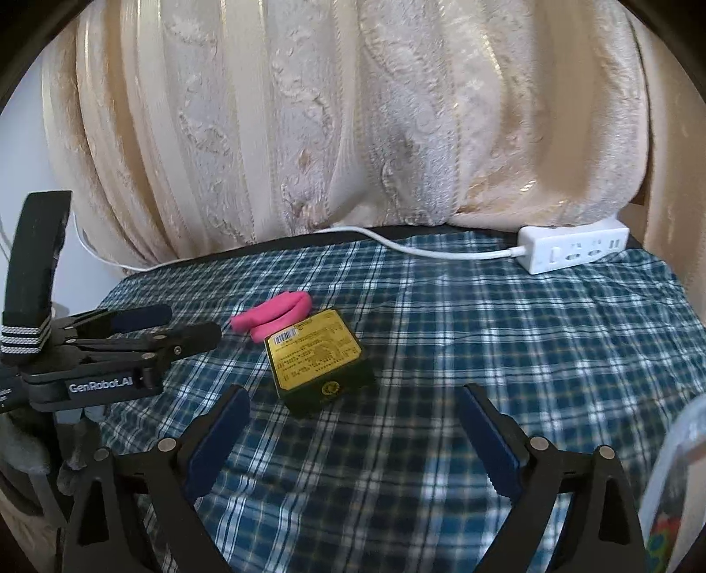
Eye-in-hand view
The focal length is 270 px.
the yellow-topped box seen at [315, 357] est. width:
6cm
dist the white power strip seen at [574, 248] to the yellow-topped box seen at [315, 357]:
29cm
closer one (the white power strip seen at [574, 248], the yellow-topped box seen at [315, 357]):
The yellow-topped box
